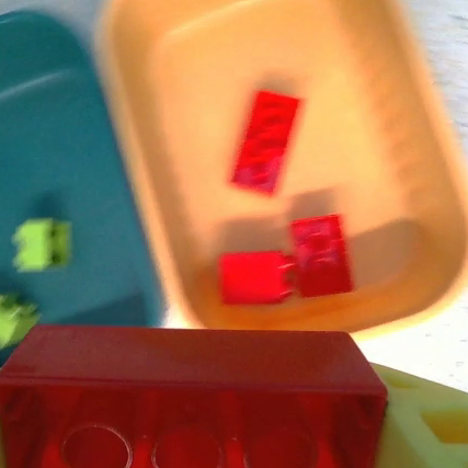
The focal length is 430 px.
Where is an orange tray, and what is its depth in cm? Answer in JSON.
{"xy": [200, 33], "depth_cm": 30.8}
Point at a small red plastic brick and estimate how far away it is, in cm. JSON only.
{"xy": [263, 148], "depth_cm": 27.3}
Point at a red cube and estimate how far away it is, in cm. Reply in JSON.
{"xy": [105, 406], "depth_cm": 6.6}
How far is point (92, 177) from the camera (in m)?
0.317
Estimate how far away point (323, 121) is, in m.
0.288
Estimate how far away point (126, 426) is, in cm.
6.7
